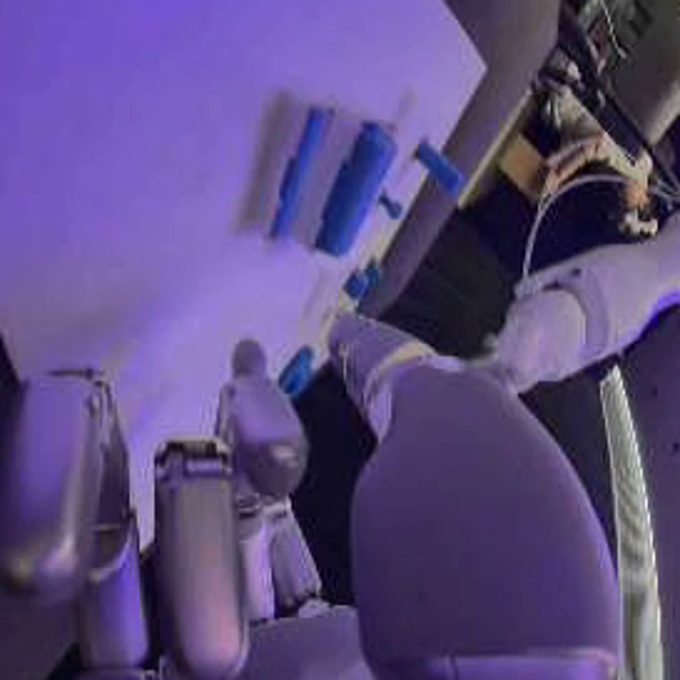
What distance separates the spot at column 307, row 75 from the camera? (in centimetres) 12.7
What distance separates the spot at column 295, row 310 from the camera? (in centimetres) 27.9
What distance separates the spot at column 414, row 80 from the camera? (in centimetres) 19.9
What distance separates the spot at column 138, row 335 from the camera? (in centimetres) 12.9
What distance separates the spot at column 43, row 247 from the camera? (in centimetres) 7.3
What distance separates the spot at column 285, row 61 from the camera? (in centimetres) 11.3
